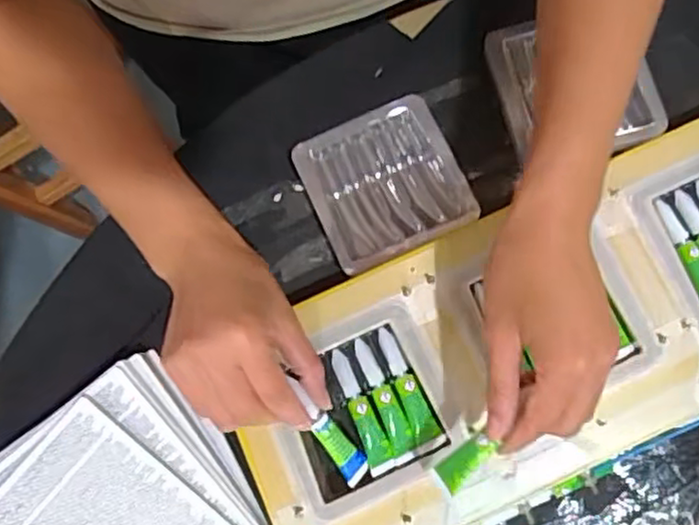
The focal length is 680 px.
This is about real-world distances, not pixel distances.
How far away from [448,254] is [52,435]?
0.276 meters

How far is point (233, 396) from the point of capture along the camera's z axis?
0.391 m

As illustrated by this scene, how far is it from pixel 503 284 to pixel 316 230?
186 millimetres

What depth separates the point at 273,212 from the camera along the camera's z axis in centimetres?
50.5

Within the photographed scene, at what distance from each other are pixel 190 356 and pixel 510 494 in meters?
0.212

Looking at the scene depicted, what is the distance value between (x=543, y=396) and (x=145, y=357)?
26.9 centimetres

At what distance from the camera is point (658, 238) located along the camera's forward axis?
0.437 m

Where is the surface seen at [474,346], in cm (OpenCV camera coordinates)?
(8.2, 5.3, 43.9)

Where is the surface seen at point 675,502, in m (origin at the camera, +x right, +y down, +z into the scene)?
(0.217, 0.158, 0.447)

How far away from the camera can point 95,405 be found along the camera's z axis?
17.65 inches

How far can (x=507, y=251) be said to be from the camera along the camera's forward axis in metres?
0.349

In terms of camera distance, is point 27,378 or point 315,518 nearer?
point 315,518

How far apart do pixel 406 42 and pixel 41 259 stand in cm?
98.5

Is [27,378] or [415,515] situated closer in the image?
[415,515]

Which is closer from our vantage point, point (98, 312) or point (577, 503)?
point (577, 503)

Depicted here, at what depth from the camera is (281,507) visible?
0.435 m

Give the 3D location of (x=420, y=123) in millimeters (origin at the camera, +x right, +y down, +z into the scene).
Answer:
(51, -98, 475)

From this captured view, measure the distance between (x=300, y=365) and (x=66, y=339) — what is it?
0.192 m

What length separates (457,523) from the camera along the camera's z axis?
1.407 feet

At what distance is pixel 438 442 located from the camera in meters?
0.436

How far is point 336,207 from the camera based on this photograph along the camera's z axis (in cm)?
48.4
